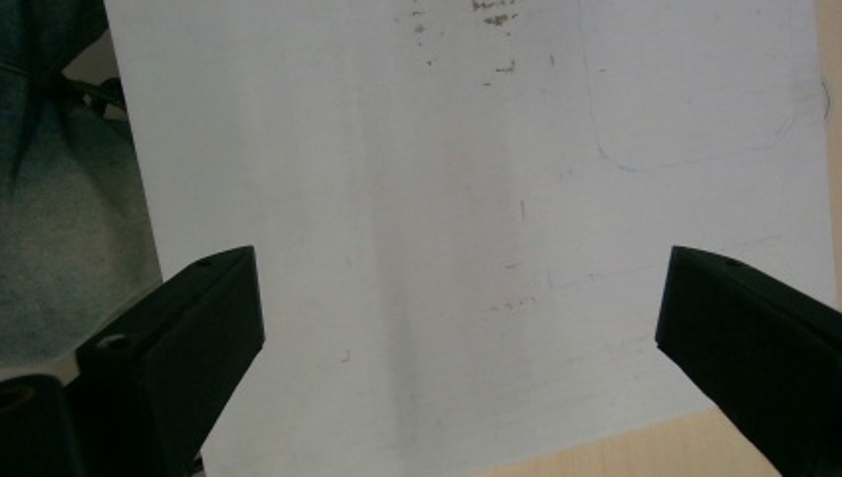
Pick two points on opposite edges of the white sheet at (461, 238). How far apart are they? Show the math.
Physical size ≈ 50.5 cm
Endpoints: (155, 238), (831, 238)
Size in the image = 831 - 155 = 676 px
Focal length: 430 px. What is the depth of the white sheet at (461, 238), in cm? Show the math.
Depth = focal length · physical size / size in the image = 430 · 50.5 / 676 = 32.1 cm
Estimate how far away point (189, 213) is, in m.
0.265
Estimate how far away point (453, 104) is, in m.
0.290
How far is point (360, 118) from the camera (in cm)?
28.0
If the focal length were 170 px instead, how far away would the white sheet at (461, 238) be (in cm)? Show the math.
Depth = focal length · physical size / size in the image = 170 · 50.5 / 676 = 12.7 cm
